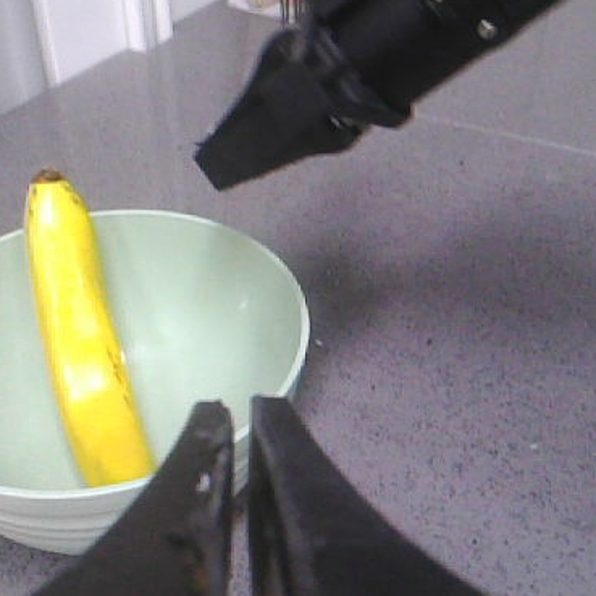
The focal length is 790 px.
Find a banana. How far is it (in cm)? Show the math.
Pixel: (79, 336)
Opposite edges: (42, 336), (110, 318)
Size in pixels = √((110 - 42)² + (336 - 318)²) = 70 px
Physical size ≈ 3.7 cm
Distance = focal length × physical size / size in pixels = 790 × 3.7 / 70 = 41.8 cm
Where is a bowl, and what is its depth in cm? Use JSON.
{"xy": [209, 309], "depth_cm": 44.9}
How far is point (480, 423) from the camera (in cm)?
43.6
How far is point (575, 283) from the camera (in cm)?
52.9
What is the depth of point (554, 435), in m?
0.428
